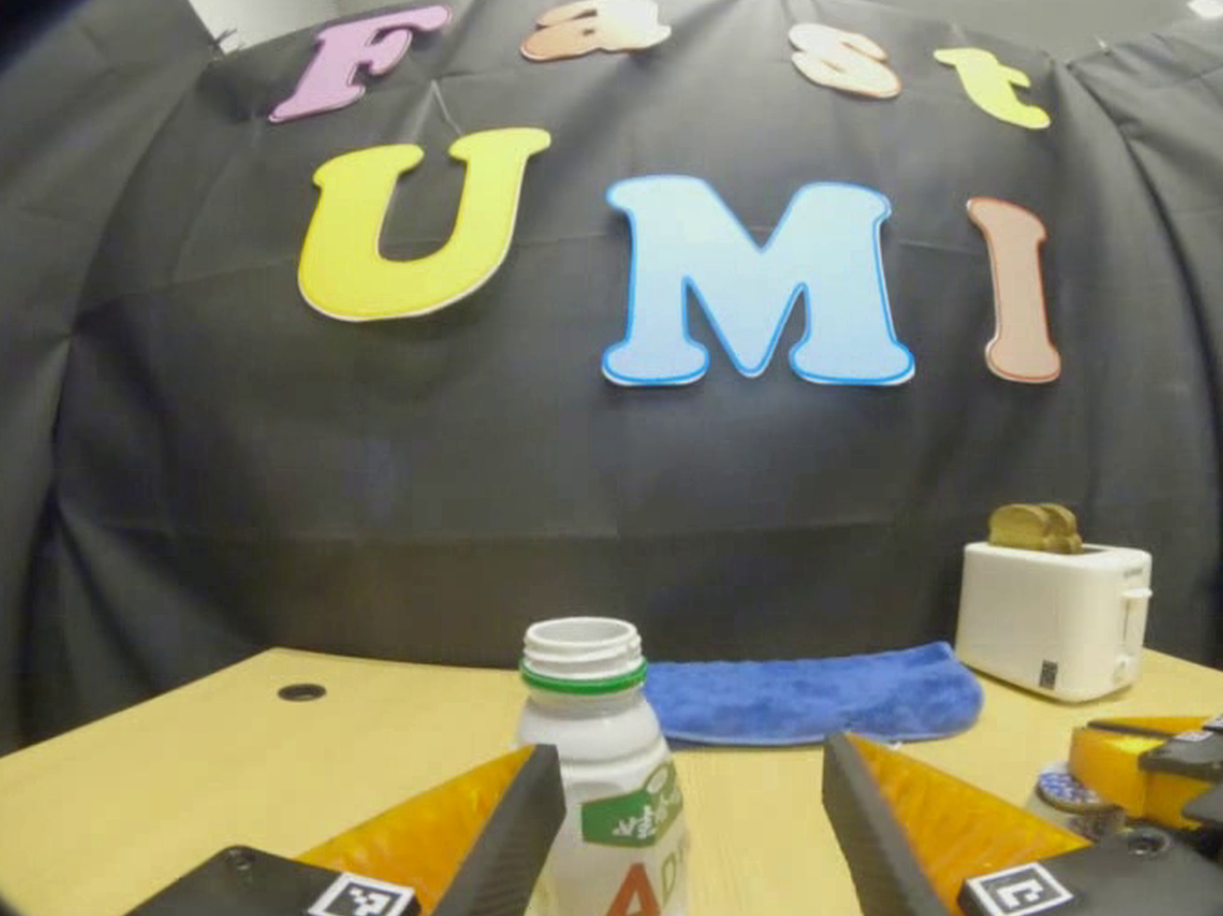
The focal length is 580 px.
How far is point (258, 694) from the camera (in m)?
0.493
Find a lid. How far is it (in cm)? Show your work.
Location: (581, 650)
Endpoints: (522, 655), (641, 655)
Size in the image = 641 - 522 = 119 px
Physical size: about 3.7 cm
Distance = focal length * physical size / size in the image = 580 * 3.7 / 119 = 18.0 cm
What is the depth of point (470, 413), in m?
0.642
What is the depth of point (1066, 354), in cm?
68.9
